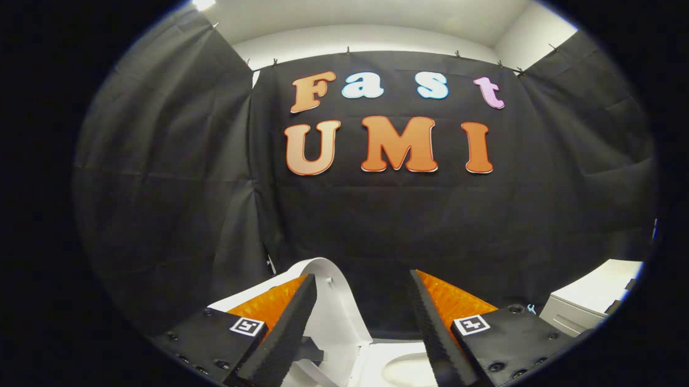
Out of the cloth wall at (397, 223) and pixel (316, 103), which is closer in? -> the cloth wall at (397, 223)
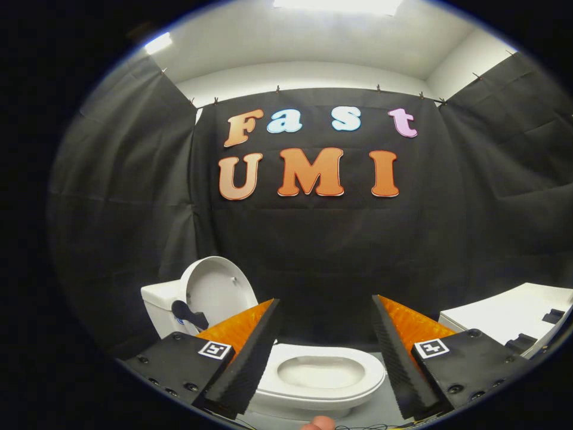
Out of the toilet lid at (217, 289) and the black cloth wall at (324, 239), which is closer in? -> the toilet lid
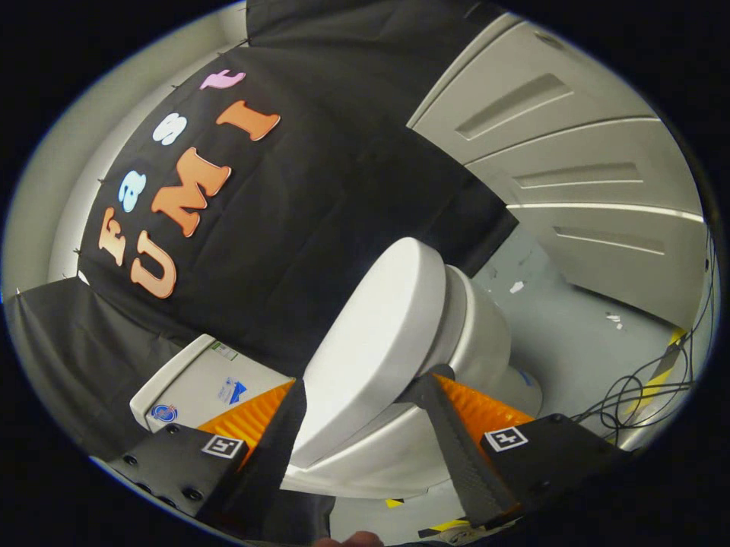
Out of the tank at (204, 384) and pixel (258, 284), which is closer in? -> the tank at (204, 384)
